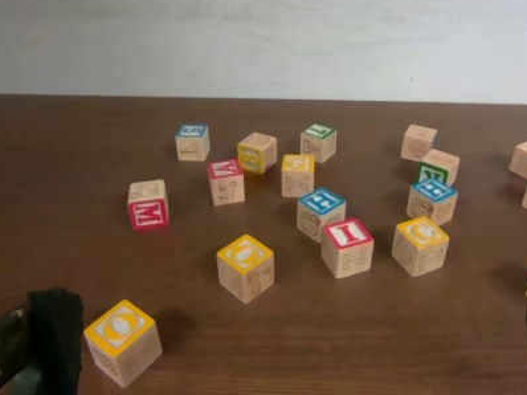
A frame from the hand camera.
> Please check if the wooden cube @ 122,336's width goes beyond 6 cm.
no
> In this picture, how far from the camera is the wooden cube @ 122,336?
~24.8 cm
